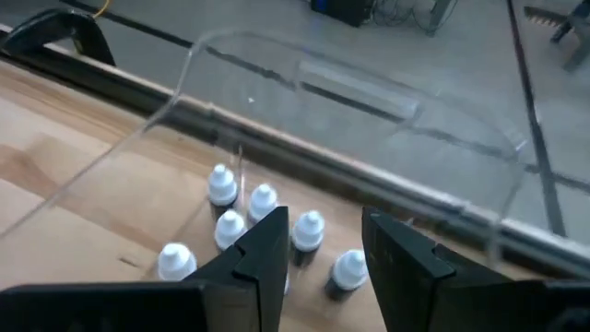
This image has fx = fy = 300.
**Question:** Teleop check — nudging the hand 2.2 centimetres forward, would it still be short of the white-capped dropper bottle at (230, 227)?
[A] Yes
[B] No
**Answer:** [A]

**Question:** What tool-frame translation puts the tip on the small bottle at (347, 279)?
[A] 1 centimetre right, then 6 centimetres up, then 3 centimetres forward
[B] 1 centimetre right, then 6 centimetres down, then 3 centimetres forward
**Answer:** [B]

**Question:** how far sideways is the white-capped dropper bottle at (230, 227) from the tool tip
[A] 5 centimetres left
[B] 5 centimetres right
**Answer:** [A]

